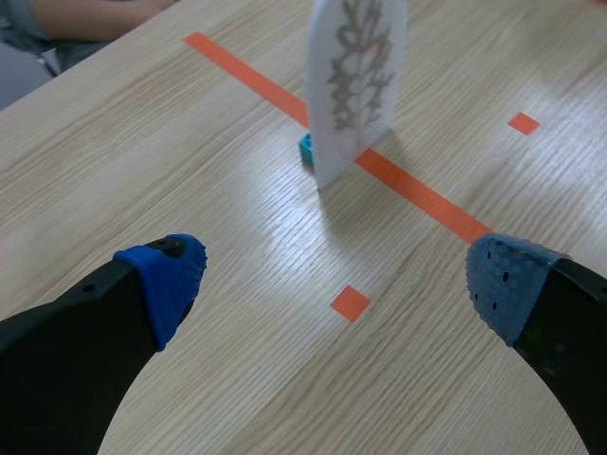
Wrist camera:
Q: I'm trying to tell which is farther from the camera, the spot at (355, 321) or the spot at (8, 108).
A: spot at (8, 108)
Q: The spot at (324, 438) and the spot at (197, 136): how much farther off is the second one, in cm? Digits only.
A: 10.8
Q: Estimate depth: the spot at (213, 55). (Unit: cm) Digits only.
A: 37.1
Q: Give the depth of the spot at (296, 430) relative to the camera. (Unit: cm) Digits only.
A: 22.3
